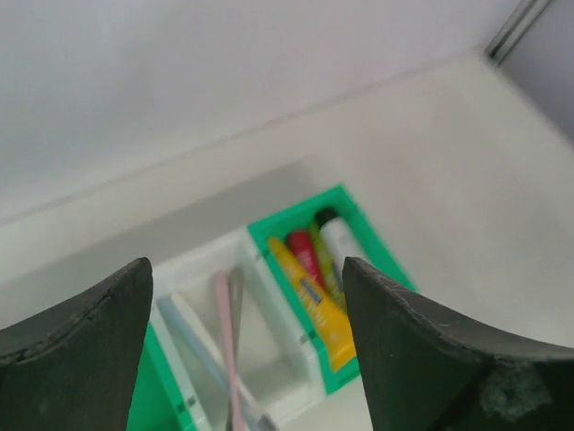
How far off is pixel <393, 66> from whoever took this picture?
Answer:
60.5cm
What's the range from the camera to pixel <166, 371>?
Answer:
33.3cm
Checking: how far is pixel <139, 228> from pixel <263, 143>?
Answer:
20.2cm
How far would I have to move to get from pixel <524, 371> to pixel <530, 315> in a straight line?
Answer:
53.2cm
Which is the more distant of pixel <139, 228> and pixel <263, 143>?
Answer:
Pixel <263, 143>
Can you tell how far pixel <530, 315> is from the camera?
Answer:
50.4cm
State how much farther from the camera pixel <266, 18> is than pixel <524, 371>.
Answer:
34.5cm
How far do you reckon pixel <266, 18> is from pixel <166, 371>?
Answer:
34.7cm
